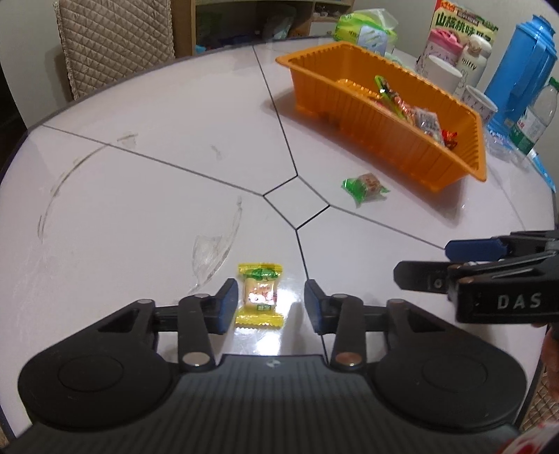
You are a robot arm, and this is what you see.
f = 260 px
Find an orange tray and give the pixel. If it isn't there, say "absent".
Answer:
x=384, y=126
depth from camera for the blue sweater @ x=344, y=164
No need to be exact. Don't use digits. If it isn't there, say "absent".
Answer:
absent
